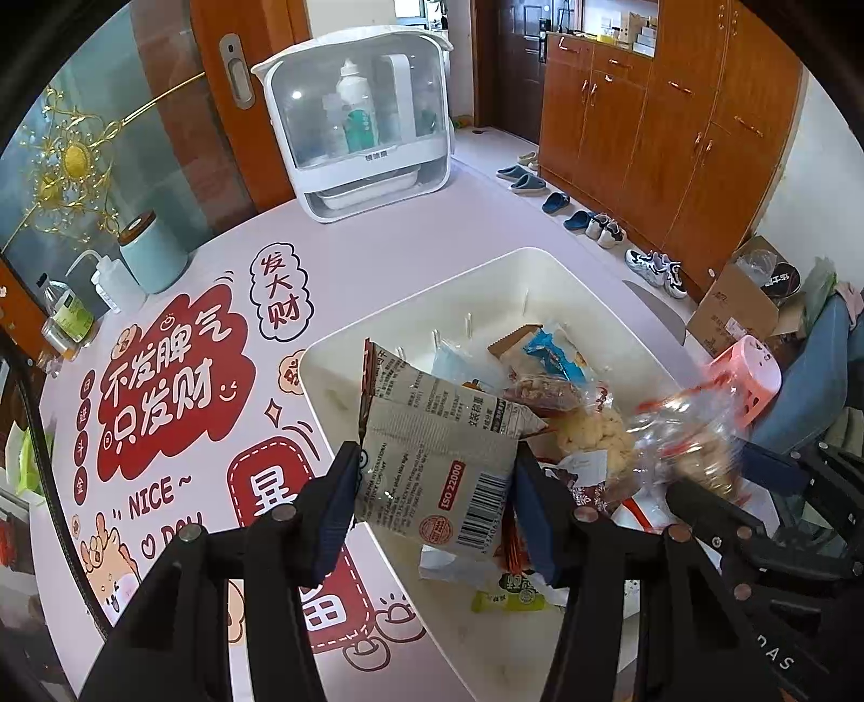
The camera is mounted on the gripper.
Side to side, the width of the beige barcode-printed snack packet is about 5.1 centimeters.
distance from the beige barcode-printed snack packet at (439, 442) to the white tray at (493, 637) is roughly 21.6 centimeters
